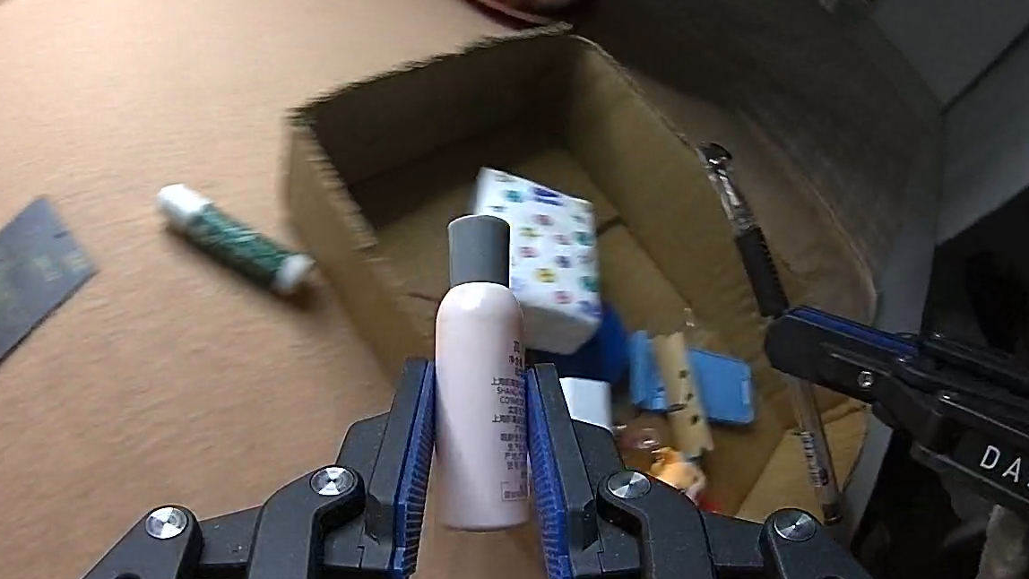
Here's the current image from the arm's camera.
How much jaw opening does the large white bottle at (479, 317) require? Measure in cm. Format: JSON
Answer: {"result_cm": 1.9}
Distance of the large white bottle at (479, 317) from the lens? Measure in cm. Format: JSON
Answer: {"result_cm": 11.7}
